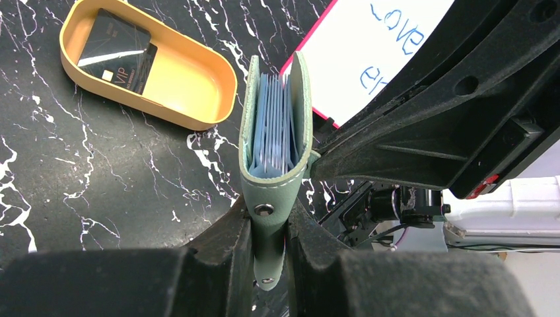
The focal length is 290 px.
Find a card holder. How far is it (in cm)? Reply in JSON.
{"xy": [271, 188], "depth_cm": 8.7}
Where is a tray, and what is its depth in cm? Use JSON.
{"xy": [187, 96], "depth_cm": 37.7}
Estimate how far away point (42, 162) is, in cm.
27.5
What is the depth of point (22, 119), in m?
0.27
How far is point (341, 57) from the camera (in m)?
0.45
